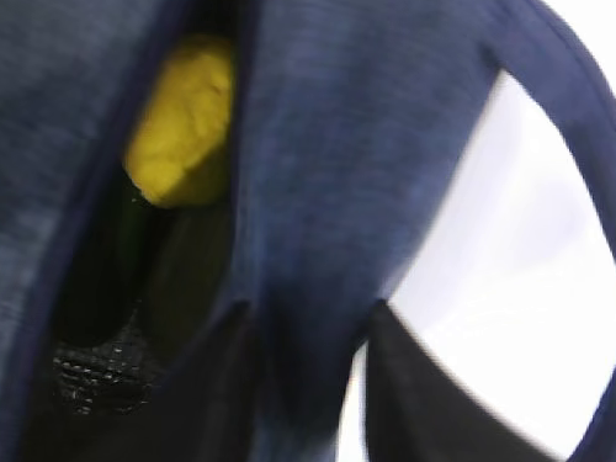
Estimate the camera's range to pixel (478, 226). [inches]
Roughly 13.7 in from the viewpoint.
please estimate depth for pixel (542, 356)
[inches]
It's about 14.2 in away.
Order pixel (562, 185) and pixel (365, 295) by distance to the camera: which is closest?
Pixel (365, 295) is nearer the lens.
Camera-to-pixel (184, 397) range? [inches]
Around 3.3 in.
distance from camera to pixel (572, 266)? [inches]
The depth is 14.2 in.
